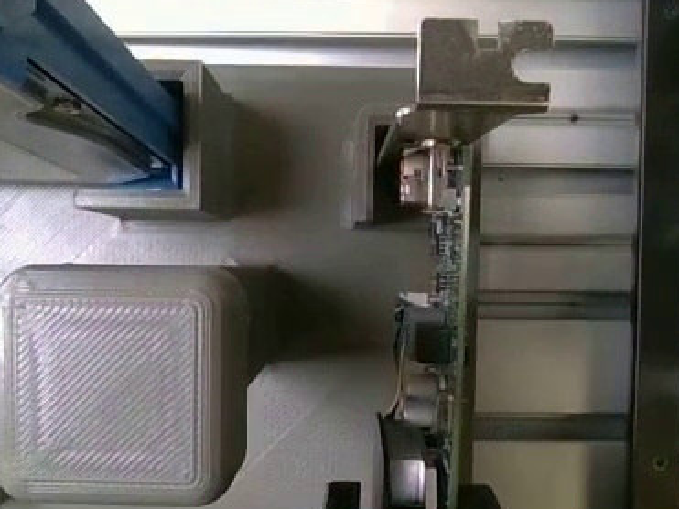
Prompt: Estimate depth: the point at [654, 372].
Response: around 211 mm

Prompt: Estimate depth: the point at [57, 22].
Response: around 114 mm

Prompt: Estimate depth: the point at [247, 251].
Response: around 226 mm

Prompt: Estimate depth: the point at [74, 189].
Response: around 227 mm

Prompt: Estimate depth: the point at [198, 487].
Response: around 84 mm

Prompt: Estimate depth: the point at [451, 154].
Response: around 146 mm

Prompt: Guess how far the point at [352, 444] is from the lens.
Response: around 223 mm

